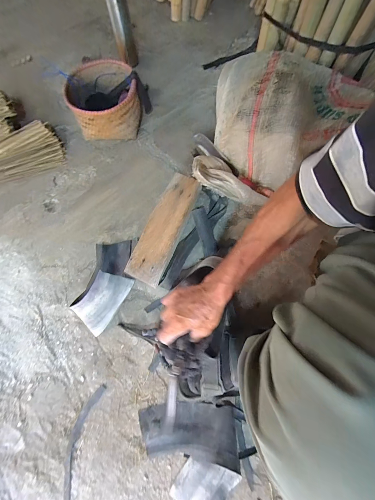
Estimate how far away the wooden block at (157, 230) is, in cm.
60.4
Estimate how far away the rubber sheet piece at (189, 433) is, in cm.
48.5
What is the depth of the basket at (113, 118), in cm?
72.2
